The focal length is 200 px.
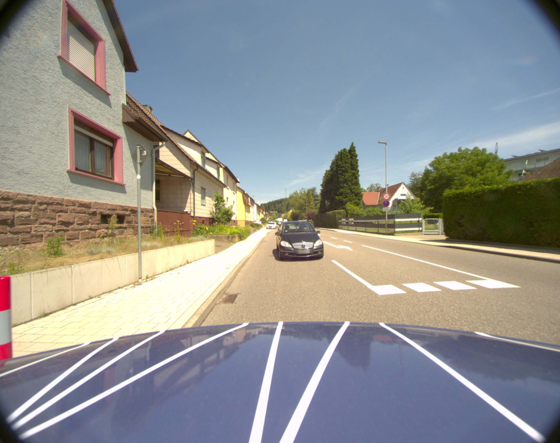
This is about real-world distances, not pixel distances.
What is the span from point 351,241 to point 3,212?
15.0 meters

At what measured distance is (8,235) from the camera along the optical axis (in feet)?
13.3

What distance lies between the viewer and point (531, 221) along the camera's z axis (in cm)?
754

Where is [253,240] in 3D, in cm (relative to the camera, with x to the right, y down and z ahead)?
(-237, 141, 1681)

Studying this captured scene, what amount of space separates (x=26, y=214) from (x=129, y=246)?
7.92 feet

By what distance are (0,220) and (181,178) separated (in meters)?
9.21

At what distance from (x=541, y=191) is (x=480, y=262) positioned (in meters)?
3.72

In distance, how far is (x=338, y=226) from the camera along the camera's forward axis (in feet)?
100

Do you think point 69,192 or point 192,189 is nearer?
point 69,192

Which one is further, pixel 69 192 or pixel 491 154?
pixel 491 154

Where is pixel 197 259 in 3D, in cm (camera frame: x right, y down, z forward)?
(-311, 131, 729)

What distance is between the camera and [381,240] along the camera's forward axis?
1432 centimetres

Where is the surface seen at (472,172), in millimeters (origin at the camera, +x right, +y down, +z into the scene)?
(38941, -10361, 40083)

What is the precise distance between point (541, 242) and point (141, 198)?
15640 millimetres

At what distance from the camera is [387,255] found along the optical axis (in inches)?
345

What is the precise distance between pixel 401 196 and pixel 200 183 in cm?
4250

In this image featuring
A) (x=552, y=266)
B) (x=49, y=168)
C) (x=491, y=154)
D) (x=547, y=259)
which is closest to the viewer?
(x=49, y=168)

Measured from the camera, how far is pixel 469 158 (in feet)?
136

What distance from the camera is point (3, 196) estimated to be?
4009mm

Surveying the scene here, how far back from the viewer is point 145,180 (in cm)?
845

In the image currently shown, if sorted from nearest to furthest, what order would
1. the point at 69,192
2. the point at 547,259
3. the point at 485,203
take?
the point at 69,192
the point at 547,259
the point at 485,203

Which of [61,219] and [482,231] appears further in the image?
[482,231]

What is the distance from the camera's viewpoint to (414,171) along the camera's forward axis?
250ft
